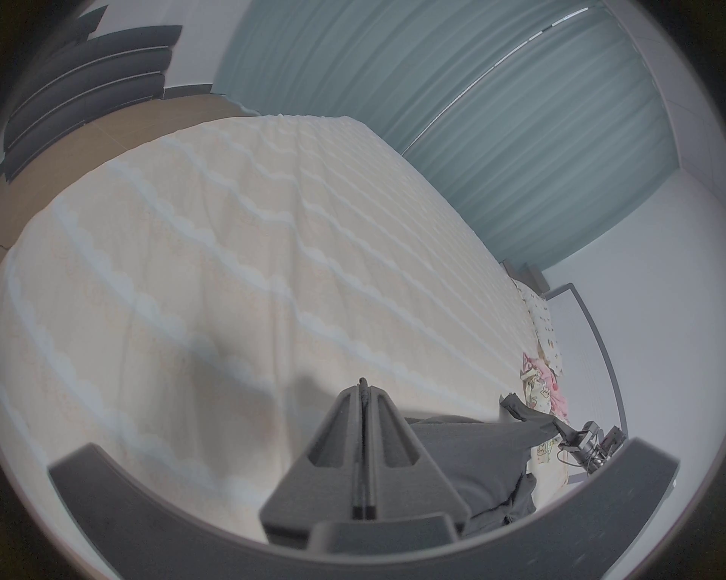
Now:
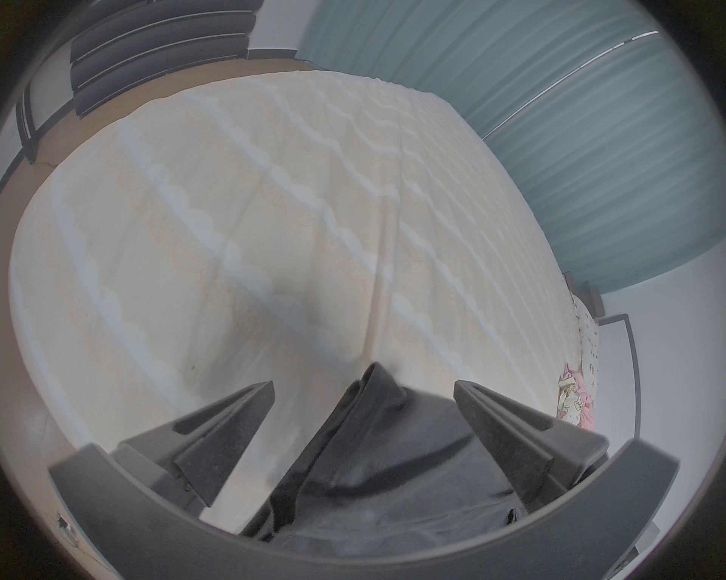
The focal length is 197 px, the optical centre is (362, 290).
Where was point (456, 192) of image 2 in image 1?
[371, 237]
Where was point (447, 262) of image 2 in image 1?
[365, 338]
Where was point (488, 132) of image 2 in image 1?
[407, 146]
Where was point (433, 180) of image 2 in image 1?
[340, 233]
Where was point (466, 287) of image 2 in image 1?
[392, 355]
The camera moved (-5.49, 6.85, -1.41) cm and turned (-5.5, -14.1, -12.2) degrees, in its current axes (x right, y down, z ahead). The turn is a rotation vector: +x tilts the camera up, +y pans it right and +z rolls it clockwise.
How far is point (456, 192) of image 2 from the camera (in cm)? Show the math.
In image 1: (371, 237)
Lens distortion: too large to triangulate
Estimated depth ≈ 30.2 cm
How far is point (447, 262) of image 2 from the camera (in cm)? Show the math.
In image 1: (365, 338)
Lens distortion: small
Corrected for the turn = (365, 338) rotated by (5.5, 14.1, 12.2) degrees = (405, 324)
Parallax in y = 324 − 262 = 62 px
Pixels from centre = 324 − 290 = 34 px
Depth = (focal length × move down − pixels from centre × move ahead) / parallax = (197 × 6.85 − 34 × (-1.41)) / 62 = (1349.45 − (-47.94)) / 62 = 1397.39 / 62 = 22.5 cm
